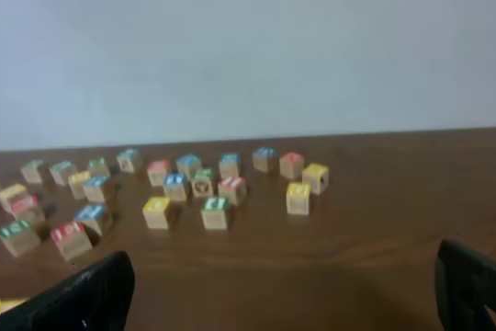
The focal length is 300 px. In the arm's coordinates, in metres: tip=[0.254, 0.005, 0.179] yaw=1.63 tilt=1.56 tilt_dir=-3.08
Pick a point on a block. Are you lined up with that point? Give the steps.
Block: at (299, 189)
Where the gripper would land, going straight down: below the picture
Gap right in the picture ≈ 0.021 m
Gap up in the picture ≈ 0.277 m
Picture right, in the arm's axes = (cos(yaw), sin(yaw)) = (cos(1.63), sin(1.63)) = (-0.059, 0.998)
Picture up, in the arm's axes = (-sin(yaw), cos(yaw)) = (-0.998, -0.059)
Move = gap right × picture right + gap up × picture up = 0.021 × (-0.059, 0.998) + 0.277 × (-0.998, -0.059) = (-0.278, 0.005) m
Target = tip + move = (0.254, 0.005) + (-0.278, 0.005) = (-0.024, 0.010) m
Length of the move = √((-0.278)² + 0.005²) = 0.278 m
Lined up (within 0.02 m)? 0.278 ≥ 0.02, so no
